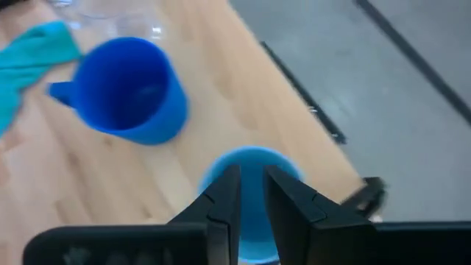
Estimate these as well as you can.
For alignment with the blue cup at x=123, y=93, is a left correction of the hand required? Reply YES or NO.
YES.
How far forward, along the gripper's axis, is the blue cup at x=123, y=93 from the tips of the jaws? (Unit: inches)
Estimated 6.2 in.
